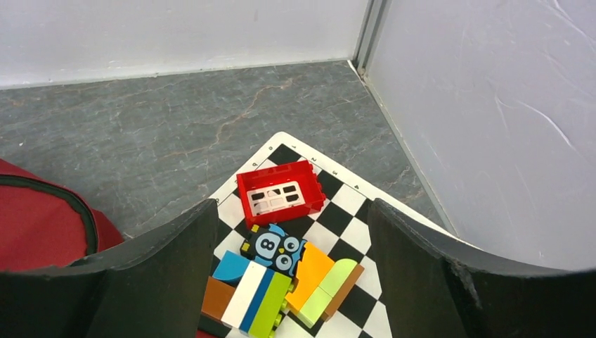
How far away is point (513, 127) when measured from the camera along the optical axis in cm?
31.9

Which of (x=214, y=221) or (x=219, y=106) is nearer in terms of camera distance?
(x=214, y=221)

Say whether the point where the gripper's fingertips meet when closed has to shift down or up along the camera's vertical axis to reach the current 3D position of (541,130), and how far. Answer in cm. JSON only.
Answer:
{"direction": "up", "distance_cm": 5.5}

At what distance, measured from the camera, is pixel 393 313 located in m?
0.11

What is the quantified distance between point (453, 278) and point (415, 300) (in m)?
0.03

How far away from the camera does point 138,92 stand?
50.0cm

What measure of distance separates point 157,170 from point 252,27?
29.4 cm

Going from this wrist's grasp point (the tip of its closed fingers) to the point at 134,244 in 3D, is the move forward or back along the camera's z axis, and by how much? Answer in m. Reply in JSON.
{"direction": "back", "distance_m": 0.060}

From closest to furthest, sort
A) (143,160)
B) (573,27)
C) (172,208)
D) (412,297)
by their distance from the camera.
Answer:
(412,297) → (573,27) → (172,208) → (143,160)

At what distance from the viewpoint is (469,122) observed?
0.37 meters

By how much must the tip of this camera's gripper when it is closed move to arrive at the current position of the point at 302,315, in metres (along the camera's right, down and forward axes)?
(0.008, 0.127, 0.150)

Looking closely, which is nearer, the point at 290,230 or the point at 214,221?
the point at 214,221

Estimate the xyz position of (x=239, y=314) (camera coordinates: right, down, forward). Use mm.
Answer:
(-55, 138, 290)

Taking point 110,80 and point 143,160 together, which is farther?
point 110,80

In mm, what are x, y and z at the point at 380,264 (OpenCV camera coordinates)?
(35, 40, 128)

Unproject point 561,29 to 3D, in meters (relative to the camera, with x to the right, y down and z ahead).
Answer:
(0.233, -0.124, 0.265)

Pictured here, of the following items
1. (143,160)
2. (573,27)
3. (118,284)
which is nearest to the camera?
(118,284)

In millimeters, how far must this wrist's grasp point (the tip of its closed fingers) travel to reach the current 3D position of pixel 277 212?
214

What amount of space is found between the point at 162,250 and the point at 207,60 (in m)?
0.53

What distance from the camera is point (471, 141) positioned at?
0.37m

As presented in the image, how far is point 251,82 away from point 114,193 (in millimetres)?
284

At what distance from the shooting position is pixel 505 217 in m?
0.34

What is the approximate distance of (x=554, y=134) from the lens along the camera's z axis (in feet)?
0.92

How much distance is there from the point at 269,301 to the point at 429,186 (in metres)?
0.29

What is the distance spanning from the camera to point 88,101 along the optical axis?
0.48 m

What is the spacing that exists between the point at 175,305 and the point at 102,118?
18.28 inches

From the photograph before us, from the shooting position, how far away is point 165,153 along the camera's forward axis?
17.07 inches
